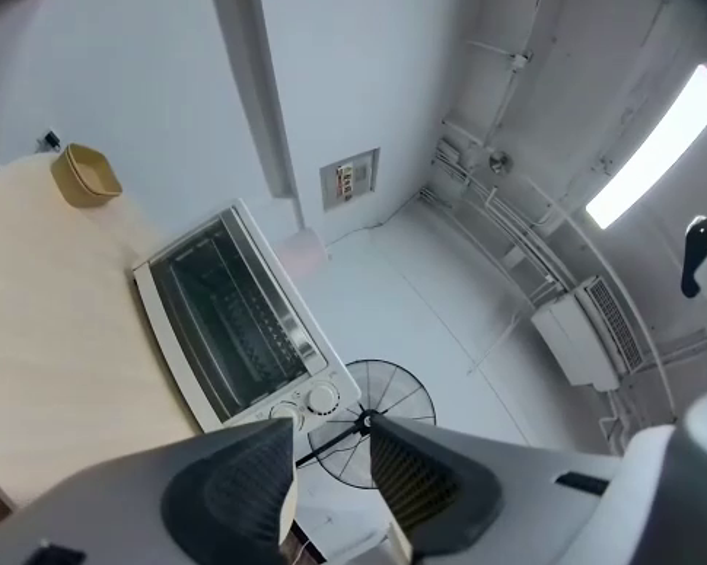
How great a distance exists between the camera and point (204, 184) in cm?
106.3

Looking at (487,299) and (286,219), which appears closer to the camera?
(286,219)

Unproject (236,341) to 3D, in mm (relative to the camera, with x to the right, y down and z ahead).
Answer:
(-182, 90, 306)

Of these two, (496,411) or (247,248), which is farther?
(496,411)

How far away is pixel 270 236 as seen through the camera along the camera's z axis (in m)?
1.661

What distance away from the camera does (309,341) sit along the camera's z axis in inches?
12.34

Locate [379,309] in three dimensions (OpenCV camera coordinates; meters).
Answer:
(0.230, 0.232, 1.898)

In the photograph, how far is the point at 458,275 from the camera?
2.107 metres

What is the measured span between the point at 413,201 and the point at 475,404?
2.161 metres

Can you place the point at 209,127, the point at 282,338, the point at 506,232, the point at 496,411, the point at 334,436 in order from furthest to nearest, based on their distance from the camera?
the point at 506,232
the point at 496,411
the point at 334,436
the point at 209,127
the point at 282,338

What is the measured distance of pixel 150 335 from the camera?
28.0 centimetres

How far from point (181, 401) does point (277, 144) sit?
4.508ft

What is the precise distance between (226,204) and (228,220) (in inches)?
1.28

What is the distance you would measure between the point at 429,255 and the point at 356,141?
4.186 ft

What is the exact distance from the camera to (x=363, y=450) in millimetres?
1027

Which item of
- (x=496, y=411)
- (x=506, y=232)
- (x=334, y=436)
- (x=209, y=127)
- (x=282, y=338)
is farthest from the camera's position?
(x=506, y=232)

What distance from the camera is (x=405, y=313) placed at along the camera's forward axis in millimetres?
1901

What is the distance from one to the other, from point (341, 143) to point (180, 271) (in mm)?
1365

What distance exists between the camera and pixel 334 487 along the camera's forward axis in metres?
1.171

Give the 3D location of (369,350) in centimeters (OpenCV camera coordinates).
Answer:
(13.6, 54.8, 172.5)

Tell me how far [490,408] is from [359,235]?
203.5 centimetres

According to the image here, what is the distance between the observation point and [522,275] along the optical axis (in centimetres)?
203.4

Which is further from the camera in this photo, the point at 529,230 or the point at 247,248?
the point at 529,230
